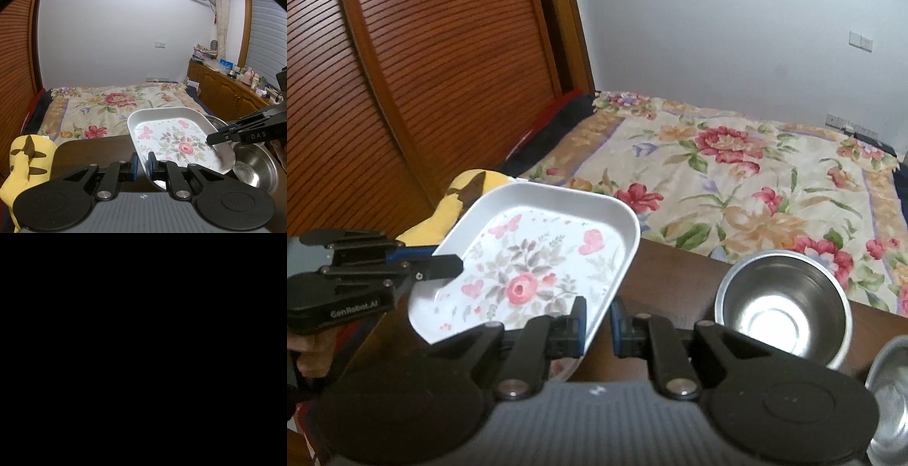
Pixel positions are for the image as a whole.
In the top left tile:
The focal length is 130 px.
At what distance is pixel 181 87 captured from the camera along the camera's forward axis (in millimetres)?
1405

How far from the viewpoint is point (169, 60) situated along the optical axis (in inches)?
79.53

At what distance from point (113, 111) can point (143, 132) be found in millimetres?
768

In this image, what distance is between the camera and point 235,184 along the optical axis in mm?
60

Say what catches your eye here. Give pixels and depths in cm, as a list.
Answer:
- table (93, 152): 29.9 cm
- floral plate (175, 139): 21.3 cm

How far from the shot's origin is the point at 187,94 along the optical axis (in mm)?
1310

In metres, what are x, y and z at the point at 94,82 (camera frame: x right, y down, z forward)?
(-0.788, -0.666, 1.896)

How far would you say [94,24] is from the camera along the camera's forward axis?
1366 mm

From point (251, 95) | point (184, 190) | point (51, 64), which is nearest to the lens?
point (184, 190)

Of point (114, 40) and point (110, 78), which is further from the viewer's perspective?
point (110, 78)

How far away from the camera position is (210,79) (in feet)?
5.58

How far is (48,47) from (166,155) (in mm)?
2177

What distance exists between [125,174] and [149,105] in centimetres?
97.9

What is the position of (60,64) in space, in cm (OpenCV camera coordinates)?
(-125.5, -91.6, 154.0)

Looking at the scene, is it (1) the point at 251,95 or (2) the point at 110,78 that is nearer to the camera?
(1) the point at 251,95

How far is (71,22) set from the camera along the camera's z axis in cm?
121.9

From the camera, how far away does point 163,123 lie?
0.777 ft

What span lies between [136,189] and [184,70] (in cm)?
236.4
